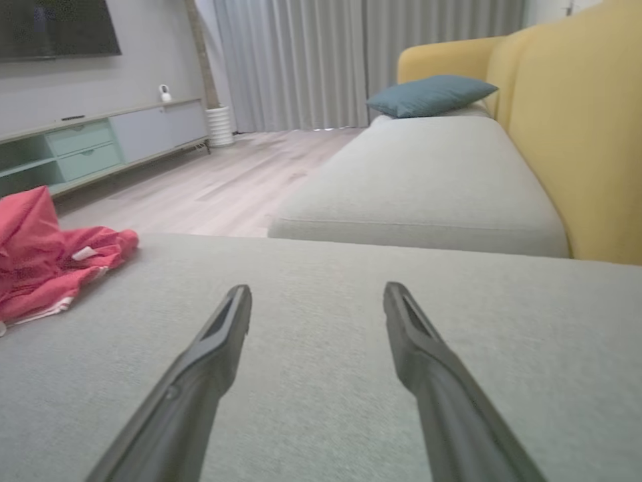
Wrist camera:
- The spot at 387,27 is how far from the camera? I need it in feet.
- 10.9 feet.
- The spot at 186,92 is how far from the camera? I need it in feet.
- 11.1 feet.
- The spot at 233,97 is how far from the camera? I need it in feet.
- 13.6 feet.
- The spot at 568,41 is how far from the camera? I need it in feet.
- 2.5 feet.
